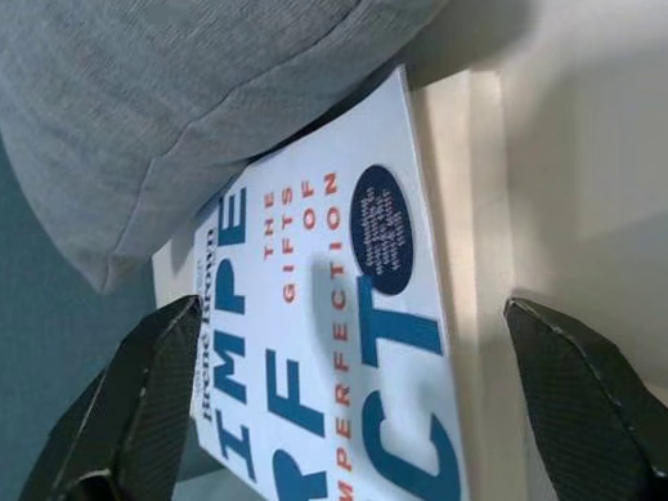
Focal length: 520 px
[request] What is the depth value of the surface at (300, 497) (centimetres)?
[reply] about 16.9 centimetres
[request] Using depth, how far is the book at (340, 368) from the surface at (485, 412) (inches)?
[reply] about 1.9 inches
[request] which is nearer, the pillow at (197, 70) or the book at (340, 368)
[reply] the pillow
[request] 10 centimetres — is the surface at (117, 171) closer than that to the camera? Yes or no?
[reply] no
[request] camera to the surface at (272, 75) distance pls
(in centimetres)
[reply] about 11.4 centimetres
